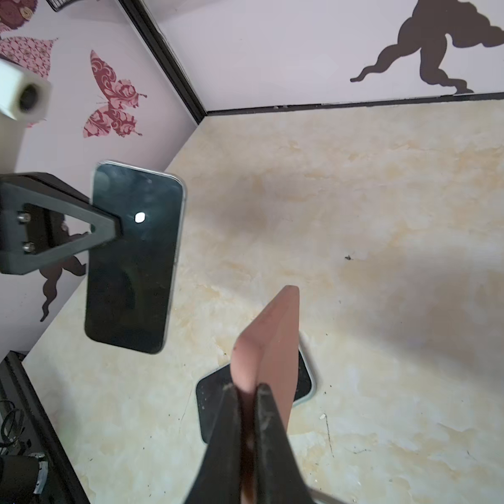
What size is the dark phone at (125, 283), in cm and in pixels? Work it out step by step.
Real size ≈ 14.0 cm
Endpoints: (117, 346), (141, 169)
Apparent size = sqrt((141 - 117)^2 + (346 - 169)^2) = 179 px
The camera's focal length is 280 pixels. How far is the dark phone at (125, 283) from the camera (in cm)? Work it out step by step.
Depth = focal length * real size / apparent size = 280 * 14.0 / 179 = 21.9 cm
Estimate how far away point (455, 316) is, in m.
0.292
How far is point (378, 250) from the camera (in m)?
0.366
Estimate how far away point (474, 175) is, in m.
0.360
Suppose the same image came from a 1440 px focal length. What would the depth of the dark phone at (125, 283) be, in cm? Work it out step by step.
Depth = focal length * real size / apparent size = 1440 * 14.0 / 179 = 112.6 cm
